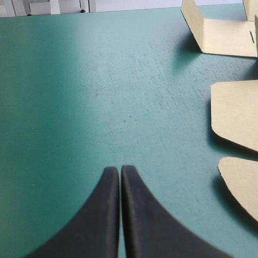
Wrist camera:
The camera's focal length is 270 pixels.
- What's the lateral misalignment of the box at (254, 123) relative to the jaws in millimeters? Answer in JSON. Positive means left.
- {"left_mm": -200}
